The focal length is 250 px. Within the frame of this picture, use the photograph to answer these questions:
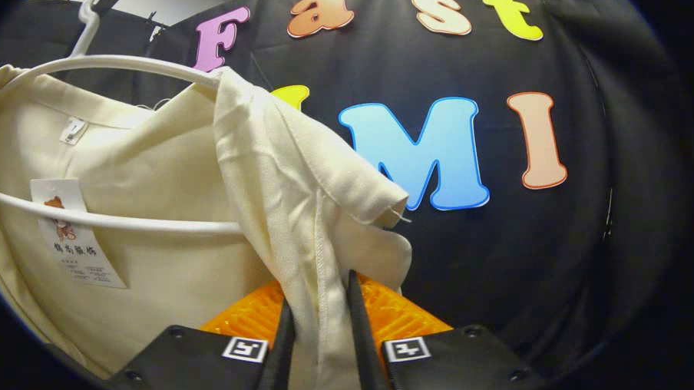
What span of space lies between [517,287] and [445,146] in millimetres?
565

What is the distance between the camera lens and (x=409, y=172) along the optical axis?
59.8cm

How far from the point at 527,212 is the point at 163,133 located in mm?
783

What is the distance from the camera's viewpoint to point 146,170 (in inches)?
4.05

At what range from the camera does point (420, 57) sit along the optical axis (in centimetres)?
58.5

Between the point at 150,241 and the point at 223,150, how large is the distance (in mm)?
84

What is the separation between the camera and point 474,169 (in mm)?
578

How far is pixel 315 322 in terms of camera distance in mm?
113

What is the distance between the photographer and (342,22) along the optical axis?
61.6cm

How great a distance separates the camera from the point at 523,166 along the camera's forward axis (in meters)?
0.560

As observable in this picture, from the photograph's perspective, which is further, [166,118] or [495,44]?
[495,44]

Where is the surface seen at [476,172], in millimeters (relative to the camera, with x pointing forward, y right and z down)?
(578, 340, -58)

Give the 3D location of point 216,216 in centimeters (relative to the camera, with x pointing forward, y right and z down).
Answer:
(12.4, -7.3, 1.5)

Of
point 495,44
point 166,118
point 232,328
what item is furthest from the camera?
point 495,44

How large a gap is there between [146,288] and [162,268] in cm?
2.9

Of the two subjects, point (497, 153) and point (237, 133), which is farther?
point (497, 153)

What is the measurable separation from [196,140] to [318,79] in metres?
0.629

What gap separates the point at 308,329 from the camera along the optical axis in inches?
4.28

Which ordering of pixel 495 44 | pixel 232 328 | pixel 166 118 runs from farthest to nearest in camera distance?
pixel 495 44 → pixel 166 118 → pixel 232 328

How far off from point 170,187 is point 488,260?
738 mm

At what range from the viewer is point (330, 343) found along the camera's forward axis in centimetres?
10.7

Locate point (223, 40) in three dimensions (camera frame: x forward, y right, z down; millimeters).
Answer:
(684, -472, -675)

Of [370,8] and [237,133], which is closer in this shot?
[237,133]
